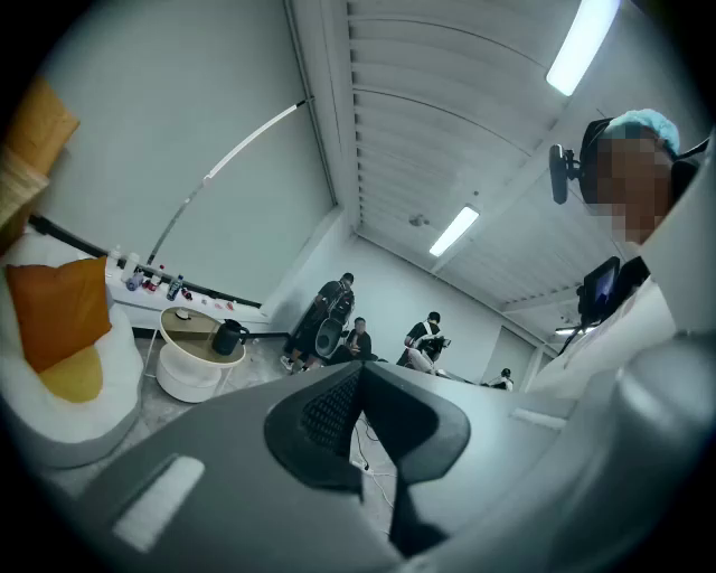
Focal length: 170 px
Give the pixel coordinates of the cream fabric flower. Not visible.
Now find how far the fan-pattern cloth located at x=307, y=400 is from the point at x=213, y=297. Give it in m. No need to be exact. No fan-pattern cloth in view.
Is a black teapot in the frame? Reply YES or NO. YES.
